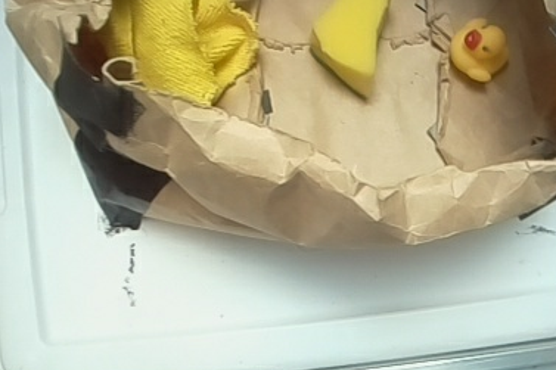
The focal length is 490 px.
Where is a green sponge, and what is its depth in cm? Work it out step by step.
Position in the image: (356, 30)
Opposite edges: (315, 24), (379, 36)
Span in pixels = sqrt((379 - 315)^2 + (36 - 24)^2) = 65 px
Physical span: about 3.6 cm
Depth = focal length * physical span / span in pixels = 490 * 3.6 / 65 = 27.1 cm
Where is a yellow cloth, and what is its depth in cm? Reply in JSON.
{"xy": [176, 27], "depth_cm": 24.5}
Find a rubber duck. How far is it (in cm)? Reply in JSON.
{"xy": [478, 49], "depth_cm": 25.9}
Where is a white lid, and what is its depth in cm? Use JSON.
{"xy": [303, 308], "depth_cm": 27.5}
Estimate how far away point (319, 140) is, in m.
0.279
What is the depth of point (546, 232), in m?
0.277
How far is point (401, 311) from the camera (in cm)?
27.5
